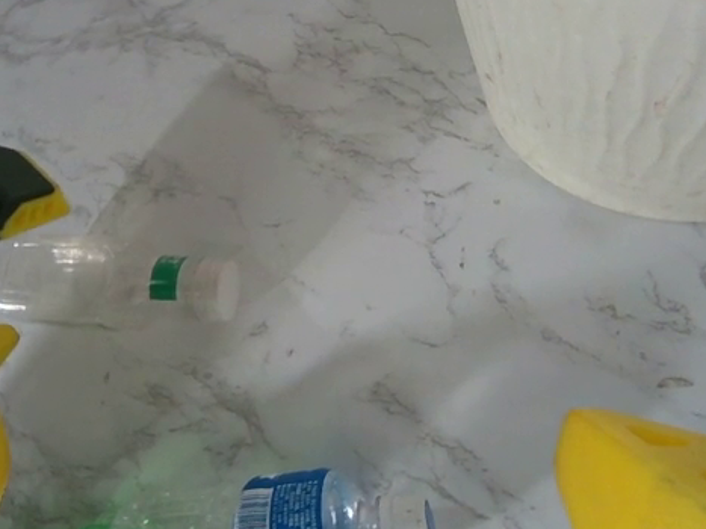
<question>Along the gripper's axis, how far is the blue-labelled bottle located at (322,522) ahead of the jaws? No need to be exact.</question>
<answer>11 centimeters.</answer>
<question>wrist view, how much up or down to line the jaws with the bin located at (611,38)? No need to be exact.</question>
<answer>Up 4 centimeters.</answer>
<question>How big is the sideways gap from the hand to the blue-labelled bottle located at (322,522), and which way? No need to be exact.</question>
<answer>Right 2 centimeters.</answer>
<question>How far is the bin located at (611,38) displaced sideways from the gripper fingers? No need to be exact.</question>
<answer>Right 11 centimeters.</answer>
<question>What forward distance along the tool axis separates the fingertips from the bin located at (611,38)? No need to be exact.</question>
<answer>13 centimeters.</answer>
